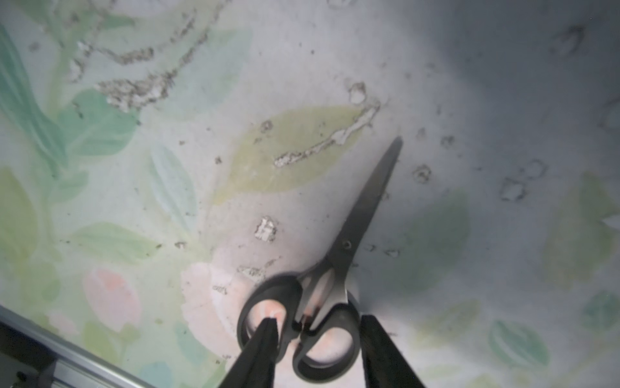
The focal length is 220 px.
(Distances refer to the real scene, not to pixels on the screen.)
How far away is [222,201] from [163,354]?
4.32 inches

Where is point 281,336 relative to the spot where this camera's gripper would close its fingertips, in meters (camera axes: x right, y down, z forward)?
(-0.015, 0.010, 0.008)

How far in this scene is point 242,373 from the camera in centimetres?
6.4

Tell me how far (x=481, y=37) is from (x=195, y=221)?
0.117 metres

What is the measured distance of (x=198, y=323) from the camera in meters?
0.118

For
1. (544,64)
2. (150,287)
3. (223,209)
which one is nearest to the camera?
(544,64)

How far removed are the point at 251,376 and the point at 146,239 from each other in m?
0.077

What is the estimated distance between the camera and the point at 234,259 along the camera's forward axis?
0.100 meters

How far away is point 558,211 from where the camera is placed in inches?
3.00

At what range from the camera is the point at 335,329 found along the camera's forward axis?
10.4 cm

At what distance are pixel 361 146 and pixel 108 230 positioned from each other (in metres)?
0.121

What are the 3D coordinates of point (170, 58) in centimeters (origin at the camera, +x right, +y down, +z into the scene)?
(-4.8, -4.5, 7.4)

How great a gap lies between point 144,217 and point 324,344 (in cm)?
10.1

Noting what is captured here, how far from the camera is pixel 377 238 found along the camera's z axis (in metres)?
0.088

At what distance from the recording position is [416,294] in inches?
3.75

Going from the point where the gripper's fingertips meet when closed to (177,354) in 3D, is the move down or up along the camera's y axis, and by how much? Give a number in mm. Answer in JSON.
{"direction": "down", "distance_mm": 36}

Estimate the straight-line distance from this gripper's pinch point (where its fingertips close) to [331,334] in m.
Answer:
0.017

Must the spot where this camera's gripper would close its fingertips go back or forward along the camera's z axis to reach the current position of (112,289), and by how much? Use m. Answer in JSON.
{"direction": "forward", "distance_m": 0.021}

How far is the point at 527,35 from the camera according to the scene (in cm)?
6.1

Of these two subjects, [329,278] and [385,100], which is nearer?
[385,100]

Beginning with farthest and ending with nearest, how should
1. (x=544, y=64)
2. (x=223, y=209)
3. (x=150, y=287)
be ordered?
(x=150, y=287)
(x=223, y=209)
(x=544, y=64)

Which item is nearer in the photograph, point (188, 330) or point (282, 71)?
point (282, 71)

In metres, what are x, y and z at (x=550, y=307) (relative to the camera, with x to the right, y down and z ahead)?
(0.099, 0.042, 0.090)

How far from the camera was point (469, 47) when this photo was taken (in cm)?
6.3

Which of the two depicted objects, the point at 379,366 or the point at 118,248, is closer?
the point at 379,366

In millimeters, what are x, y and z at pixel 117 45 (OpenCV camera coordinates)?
(-67, -49, 74)

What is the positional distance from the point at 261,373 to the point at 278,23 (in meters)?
0.105
